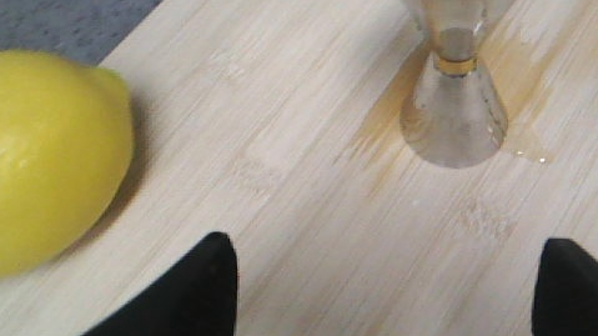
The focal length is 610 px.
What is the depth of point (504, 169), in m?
0.23
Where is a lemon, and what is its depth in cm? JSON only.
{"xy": [60, 113], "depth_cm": 18.7}
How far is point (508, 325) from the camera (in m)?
0.20
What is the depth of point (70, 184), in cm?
18.9
